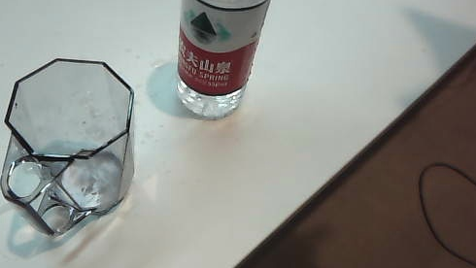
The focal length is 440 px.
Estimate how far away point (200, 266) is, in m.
0.34
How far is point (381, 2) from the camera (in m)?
0.49
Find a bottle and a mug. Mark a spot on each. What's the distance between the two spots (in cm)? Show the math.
Bottle: pixel (221, 33), depth: about 32.1 cm
Mug: pixel (69, 147), depth: about 38.0 cm
Offset in the image plane: about 14.8 cm
Depth offset = 38.0 - 32.1 = 5.9 cm
Total distance = sqrt(offset in the image plane^2 + depth offset^2) = sqrt(14.8^2 + 5.9^2) = 15.9 cm
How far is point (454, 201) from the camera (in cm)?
117.3
